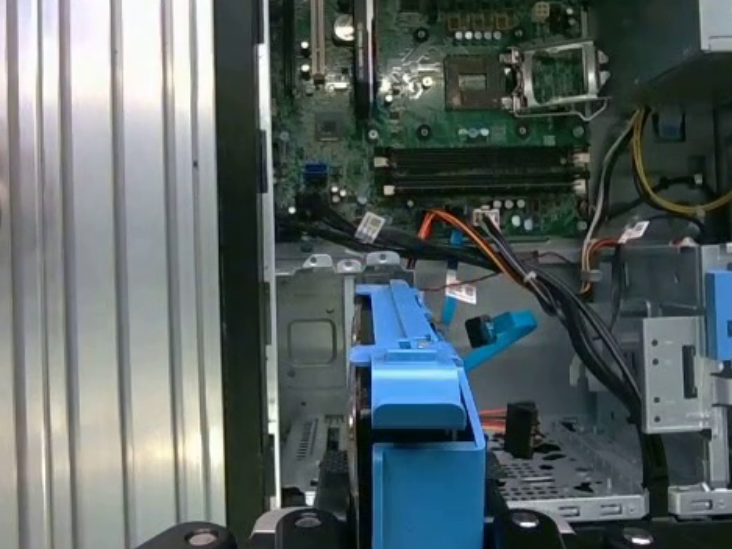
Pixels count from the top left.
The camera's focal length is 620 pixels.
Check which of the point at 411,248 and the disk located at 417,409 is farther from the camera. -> the point at 411,248
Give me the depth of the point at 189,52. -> 0.474 metres
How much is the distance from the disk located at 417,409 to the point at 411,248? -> 0.291 metres
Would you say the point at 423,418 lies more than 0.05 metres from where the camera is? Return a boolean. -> true
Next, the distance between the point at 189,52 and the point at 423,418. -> 0.437 metres
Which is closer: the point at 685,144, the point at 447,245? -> the point at 447,245
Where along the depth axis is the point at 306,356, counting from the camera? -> 0.478 metres
